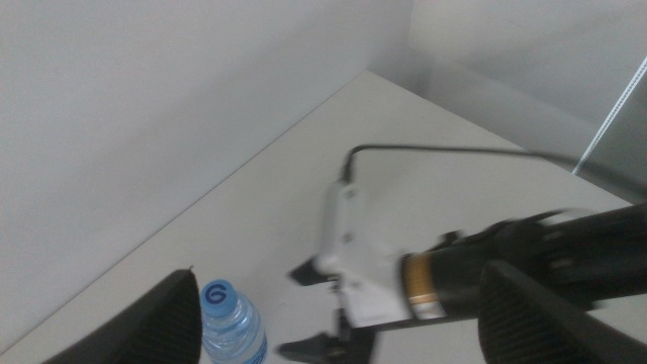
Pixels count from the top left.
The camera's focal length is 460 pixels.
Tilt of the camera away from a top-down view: 39°
